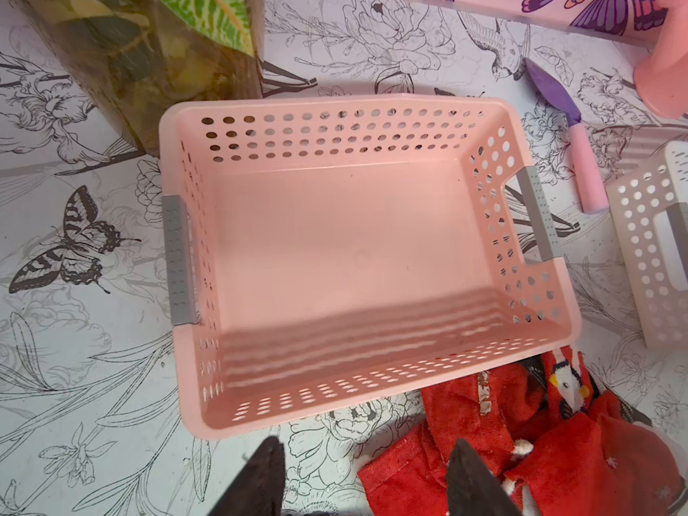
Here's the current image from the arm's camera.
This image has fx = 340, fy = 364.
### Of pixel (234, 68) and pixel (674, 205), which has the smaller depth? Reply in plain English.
It's pixel (234, 68).

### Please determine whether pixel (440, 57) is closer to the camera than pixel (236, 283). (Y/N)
N

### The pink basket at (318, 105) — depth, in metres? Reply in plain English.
0.269 metres, roughly.

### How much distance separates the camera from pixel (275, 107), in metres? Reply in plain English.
Estimated at 0.262 metres.

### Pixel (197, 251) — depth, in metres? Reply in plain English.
It's roughly 0.254 metres from the lens.

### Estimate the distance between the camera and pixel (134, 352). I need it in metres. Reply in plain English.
About 0.278 metres from the camera.

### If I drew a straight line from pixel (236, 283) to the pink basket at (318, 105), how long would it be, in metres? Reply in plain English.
Around 0.154 metres, point to point.

